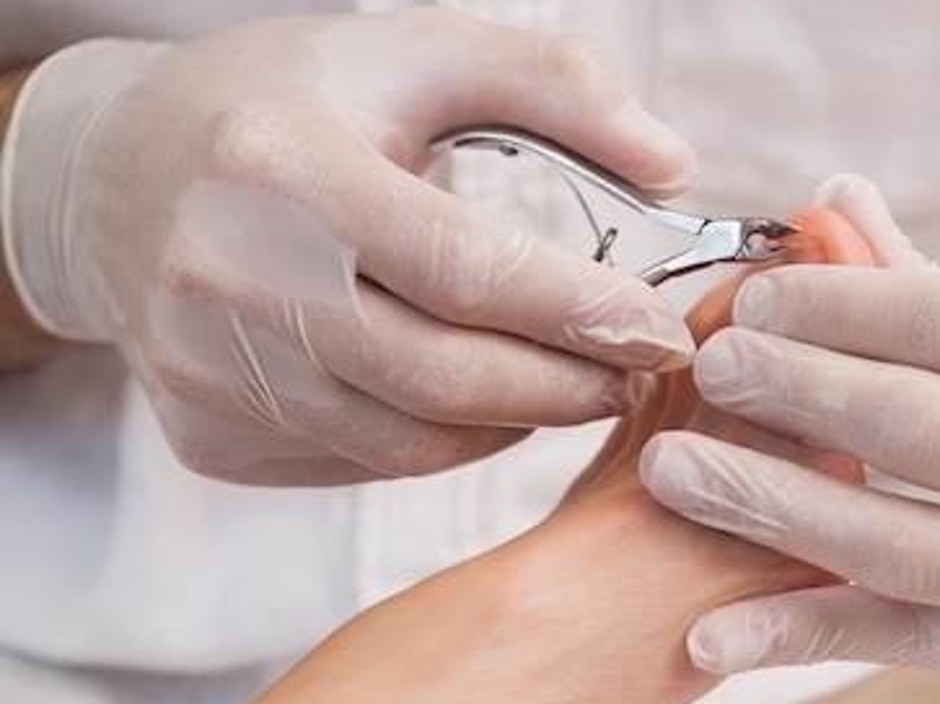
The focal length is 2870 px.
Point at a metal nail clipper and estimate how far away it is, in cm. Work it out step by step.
Position in the image: (604, 182)
Edge pixels: (451, 133), (783, 254)
Span in the image = √((783 − 451)² + (254 − 133)²) = 353 px
Actual span ≈ 8.5 cm
Distance = focal length × actual span ÷ span in the image = 2870 × 8.5 ÷ 353 = 69.1 cm
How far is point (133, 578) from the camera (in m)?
0.817
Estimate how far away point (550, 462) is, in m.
0.853
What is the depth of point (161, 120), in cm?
75.1
